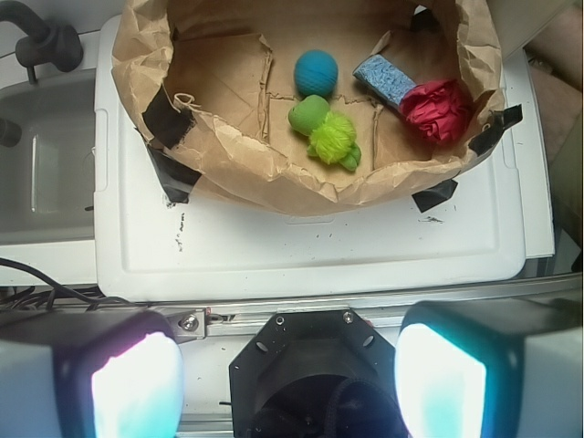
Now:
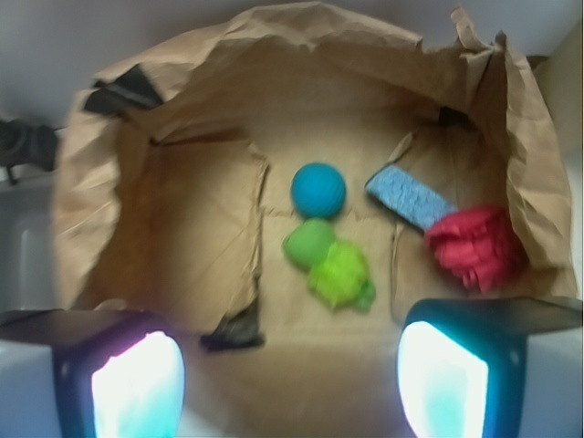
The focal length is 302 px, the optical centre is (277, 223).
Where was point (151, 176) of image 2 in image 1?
[172, 66]
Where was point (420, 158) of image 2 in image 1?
[396, 56]
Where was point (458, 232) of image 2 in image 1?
[424, 92]
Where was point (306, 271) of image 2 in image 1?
[306, 140]
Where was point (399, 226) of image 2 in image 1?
[379, 107]
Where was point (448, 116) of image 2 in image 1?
[417, 23]
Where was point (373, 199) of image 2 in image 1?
[359, 84]
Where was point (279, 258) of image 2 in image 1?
[284, 132]
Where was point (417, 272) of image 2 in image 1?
[393, 142]
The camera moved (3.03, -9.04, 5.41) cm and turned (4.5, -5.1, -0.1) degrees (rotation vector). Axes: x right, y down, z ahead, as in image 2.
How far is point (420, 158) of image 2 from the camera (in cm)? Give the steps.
Match in image 1: (396, 56)
Lens distortion: too large to triangulate
Depth by eye ≈ 23.0 cm
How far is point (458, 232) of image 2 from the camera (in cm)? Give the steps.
Match in image 1: (424, 92)
Lens distortion: small
With the camera's turn undone = (424, 92) rotated by (-4.5, 5.1, 0.1) degrees = (454, 114)
Disparity in y = 114 - 232 = -118 px
Pixels from centre = 114 - 223 = -109 px
Depth = (focal length · move down - pixels from centre · move ahead) / disparity = (302 · (-9.04) - (-109) · 5.41) / (-118) = (-2730.08 - (-589.69)) / (-118) = -2140.39 / (-118) = 18.1 cm
